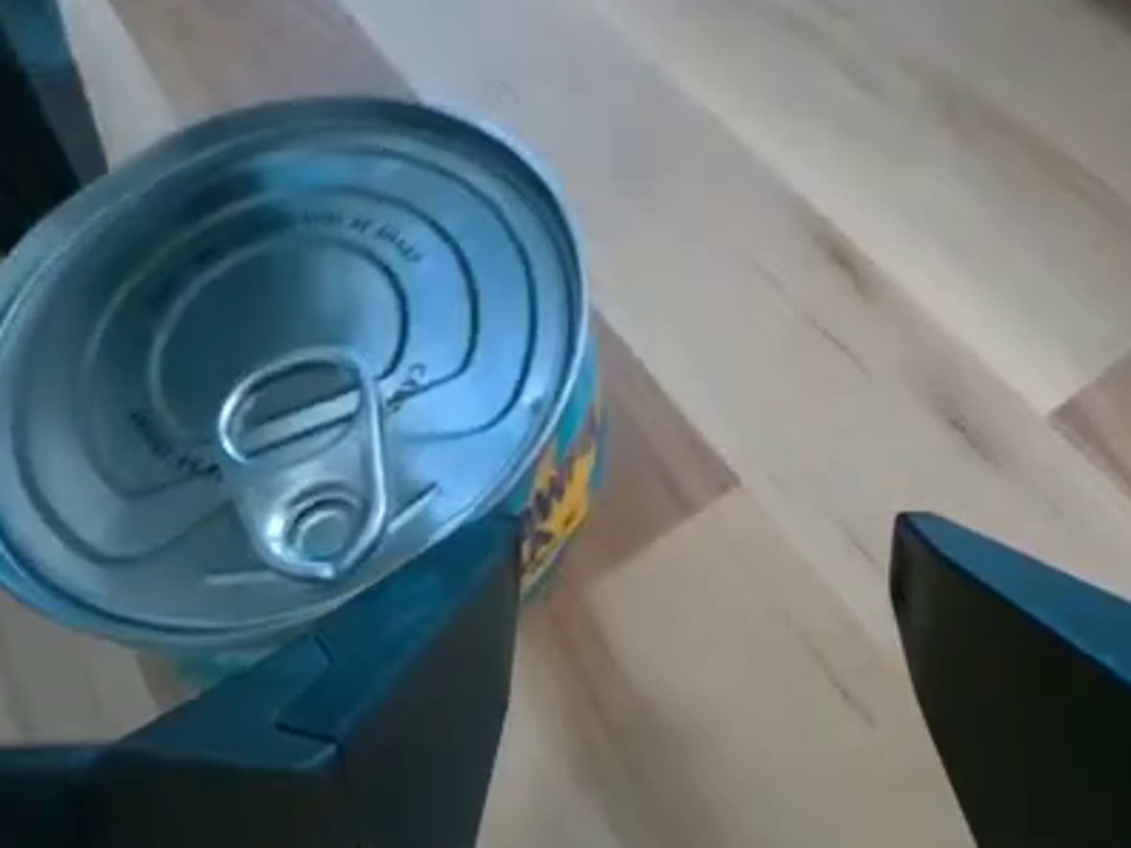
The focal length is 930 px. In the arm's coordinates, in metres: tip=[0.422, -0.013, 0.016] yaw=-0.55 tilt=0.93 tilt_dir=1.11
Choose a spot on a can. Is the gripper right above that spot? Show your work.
Can: at (272, 381)
Where the gripper would land: (726, 625)
Gap right in the picture ~ -0.055 m
Gap up in the picture ~ 0.023 m
Picture right, in the arm's axes = (cos(yaw), sin(yaw)) = (cos(-0.55), sin(-0.55)) = (0.853, -0.523)
Picture up, in the arm's axes = (-sin(yaw), cos(yaw)) = (0.523, 0.853)
Move = gap right * picture right + gap up * picture up = -0.055 * (0.853, -0.523) + 0.023 * (0.523, 0.853) = (-0.035, 0.048) m
Target = tip + move = (0.422, -0.013) + (-0.035, 0.048) = (0.387, 0.035) m
Distance to move = sqrt((-0.035)**2 + 0.048**2) = 0.059 m
Lined up (within 0.02 m)? 0.059 >= 0.02, so no
